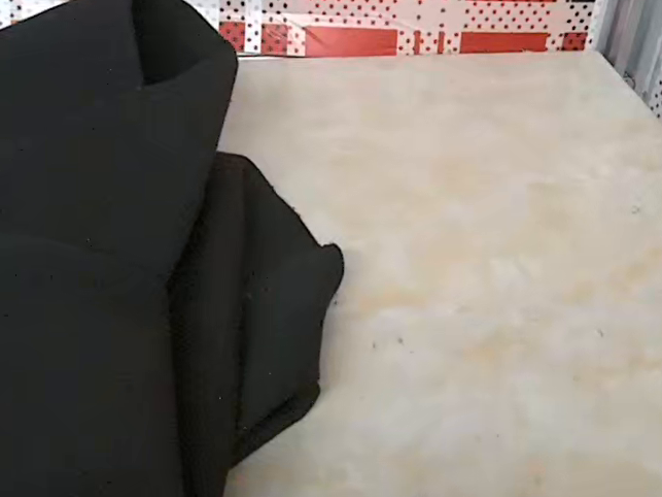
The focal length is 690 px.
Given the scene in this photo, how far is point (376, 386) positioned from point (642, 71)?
14.00 inches

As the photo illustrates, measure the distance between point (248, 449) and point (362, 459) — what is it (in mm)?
39

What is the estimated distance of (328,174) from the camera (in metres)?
0.357

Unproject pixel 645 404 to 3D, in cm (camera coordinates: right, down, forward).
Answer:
(11.8, 5.3, 26.0)

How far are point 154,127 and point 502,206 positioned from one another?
17.5 centimetres

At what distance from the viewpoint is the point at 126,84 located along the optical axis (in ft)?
0.922

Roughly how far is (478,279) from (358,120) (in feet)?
0.436

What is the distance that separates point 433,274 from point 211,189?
103 mm

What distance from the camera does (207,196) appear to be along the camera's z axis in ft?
0.921

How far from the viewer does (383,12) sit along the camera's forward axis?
0.485 meters

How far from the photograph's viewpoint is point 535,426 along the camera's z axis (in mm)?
252

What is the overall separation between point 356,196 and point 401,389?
111mm

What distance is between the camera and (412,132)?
0.390 metres

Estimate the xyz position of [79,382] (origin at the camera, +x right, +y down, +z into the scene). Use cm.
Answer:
(-6.1, 3.0, 17.6)

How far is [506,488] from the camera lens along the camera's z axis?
9.24 inches

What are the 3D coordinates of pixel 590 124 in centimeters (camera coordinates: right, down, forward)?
(15.6, -7.1, 40.2)

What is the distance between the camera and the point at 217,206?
278 millimetres

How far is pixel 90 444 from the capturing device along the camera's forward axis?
0.166 metres
